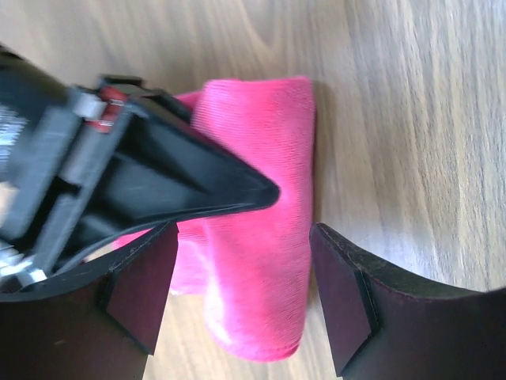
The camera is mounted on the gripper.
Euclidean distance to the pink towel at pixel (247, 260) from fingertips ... 0.033 meters.
